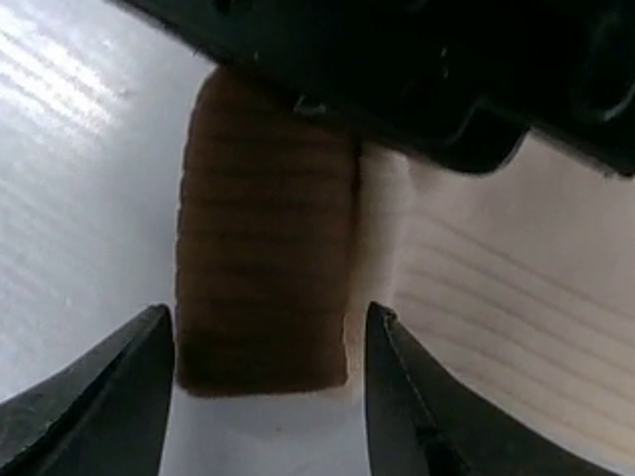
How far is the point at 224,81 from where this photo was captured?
0.14 meters

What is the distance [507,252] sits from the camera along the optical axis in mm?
194

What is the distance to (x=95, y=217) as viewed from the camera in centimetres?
17.5

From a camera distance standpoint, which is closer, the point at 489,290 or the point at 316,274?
the point at 316,274

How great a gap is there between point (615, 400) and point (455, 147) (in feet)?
0.45

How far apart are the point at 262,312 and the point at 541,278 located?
0.266 ft

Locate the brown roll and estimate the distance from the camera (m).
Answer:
[264,238], 0.146 m

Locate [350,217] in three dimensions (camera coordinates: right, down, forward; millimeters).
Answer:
(6, -4, 154)

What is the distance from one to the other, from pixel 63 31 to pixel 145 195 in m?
0.04

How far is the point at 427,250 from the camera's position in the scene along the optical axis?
190 millimetres

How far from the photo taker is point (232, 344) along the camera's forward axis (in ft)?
0.48

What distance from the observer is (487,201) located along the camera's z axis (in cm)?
19.4

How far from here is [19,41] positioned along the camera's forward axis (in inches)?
6.86

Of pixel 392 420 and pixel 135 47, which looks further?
pixel 135 47

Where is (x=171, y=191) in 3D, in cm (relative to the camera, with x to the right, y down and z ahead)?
(-3.3, -1.1, 17.9)

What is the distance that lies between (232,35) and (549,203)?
0.14 m

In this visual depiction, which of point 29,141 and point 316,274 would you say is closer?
point 316,274

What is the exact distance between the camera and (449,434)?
8.8 cm
